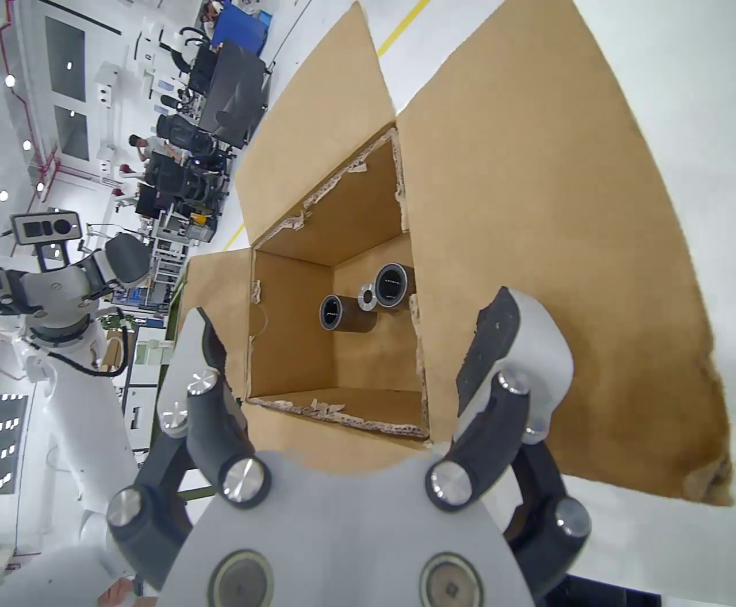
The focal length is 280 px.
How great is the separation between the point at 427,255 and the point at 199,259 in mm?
398

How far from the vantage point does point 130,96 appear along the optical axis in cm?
412.4

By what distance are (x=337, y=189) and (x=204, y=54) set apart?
3.848m

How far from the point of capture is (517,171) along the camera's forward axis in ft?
0.426

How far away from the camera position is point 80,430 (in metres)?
0.331

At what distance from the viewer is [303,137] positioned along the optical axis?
288mm

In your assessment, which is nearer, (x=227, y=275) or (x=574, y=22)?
(x=574, y=22)

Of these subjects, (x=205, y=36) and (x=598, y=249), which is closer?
(x=598, y=249)

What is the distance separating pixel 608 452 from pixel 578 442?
0.033ft

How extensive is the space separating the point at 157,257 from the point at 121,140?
2.344 metres

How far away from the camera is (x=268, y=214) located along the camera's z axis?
37.3cm

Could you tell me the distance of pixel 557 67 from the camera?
11.5cm

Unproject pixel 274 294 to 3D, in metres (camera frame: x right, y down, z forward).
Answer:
(-0.131, 0.003, 0.431)

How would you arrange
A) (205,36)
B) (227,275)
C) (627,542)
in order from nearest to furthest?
(627,542)
(227,275)
(205,36)

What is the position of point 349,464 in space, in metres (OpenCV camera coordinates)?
(-0.006, 0.127, 0.197)

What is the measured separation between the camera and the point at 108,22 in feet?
10.390

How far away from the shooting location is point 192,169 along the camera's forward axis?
369.7 cm

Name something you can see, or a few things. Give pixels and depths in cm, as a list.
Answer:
- box (287, 322): 43.5 cm
- cylinders (331, 312): 40.5 cm
